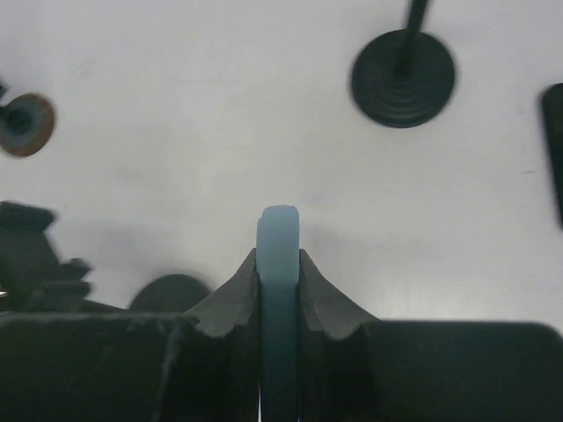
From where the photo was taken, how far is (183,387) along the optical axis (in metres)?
0.040

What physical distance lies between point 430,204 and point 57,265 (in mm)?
321

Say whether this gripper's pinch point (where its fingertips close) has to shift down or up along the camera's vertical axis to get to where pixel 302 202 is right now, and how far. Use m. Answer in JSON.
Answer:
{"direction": "up", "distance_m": 0.032}

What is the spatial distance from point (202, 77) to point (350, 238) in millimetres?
273

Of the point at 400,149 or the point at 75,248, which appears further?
the point at 75,248

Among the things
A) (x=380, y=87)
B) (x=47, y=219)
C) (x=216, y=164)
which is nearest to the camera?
(x=47, y=219)

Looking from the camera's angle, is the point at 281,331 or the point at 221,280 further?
the point at 221,280

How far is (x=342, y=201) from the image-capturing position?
0.363 meters

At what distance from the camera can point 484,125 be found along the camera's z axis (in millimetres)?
350

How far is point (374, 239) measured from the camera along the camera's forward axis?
0.349m

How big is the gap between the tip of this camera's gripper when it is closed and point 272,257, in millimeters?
36

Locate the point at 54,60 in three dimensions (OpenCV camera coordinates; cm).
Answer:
(-32.8, -22.4, 48.9)

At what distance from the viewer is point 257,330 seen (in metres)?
0.095

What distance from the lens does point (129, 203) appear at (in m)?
0.414

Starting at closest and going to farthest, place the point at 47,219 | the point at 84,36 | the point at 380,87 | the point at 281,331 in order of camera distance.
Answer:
the point at 281,331 < the point at 47,219 < the point at 380,87 < the point at 84,36

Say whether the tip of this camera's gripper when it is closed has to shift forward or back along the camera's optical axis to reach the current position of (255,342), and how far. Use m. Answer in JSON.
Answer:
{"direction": "back", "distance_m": 0.060}

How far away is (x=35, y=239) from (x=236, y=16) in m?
0.369

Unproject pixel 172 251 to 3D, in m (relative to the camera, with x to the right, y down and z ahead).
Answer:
(-0.125, 0.040, 0.390)

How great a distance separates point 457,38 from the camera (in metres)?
0.376

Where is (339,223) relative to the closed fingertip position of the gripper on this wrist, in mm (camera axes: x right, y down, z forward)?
(61, -9, 210)

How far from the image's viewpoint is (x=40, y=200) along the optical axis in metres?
0.442

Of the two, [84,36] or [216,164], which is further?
[84,36]

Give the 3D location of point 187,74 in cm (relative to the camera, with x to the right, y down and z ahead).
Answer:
(-12.1, -18.1, 43.8)

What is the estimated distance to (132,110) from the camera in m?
0.443

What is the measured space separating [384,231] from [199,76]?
29.8 cm

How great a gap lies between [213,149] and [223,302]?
0.342 m

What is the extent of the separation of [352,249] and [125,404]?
333 mm
